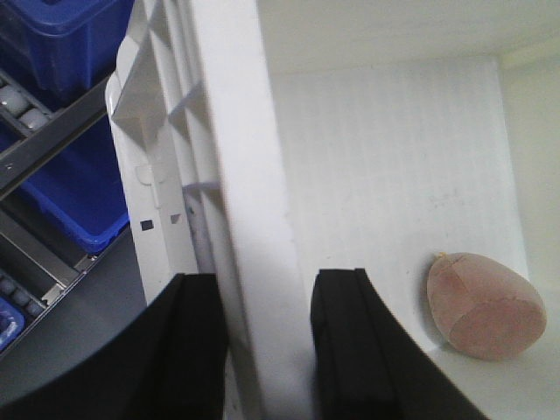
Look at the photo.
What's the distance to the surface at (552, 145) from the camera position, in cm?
38.4 centimeters
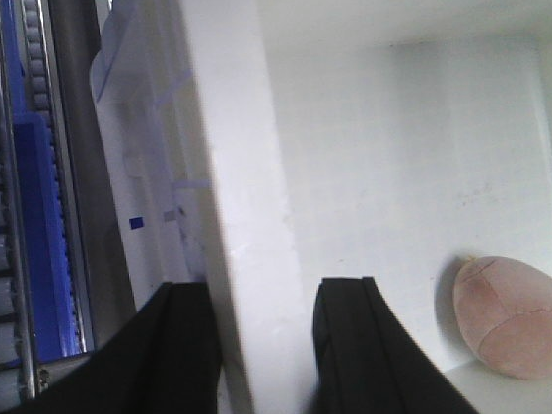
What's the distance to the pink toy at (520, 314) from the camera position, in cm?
34.4 centimeters
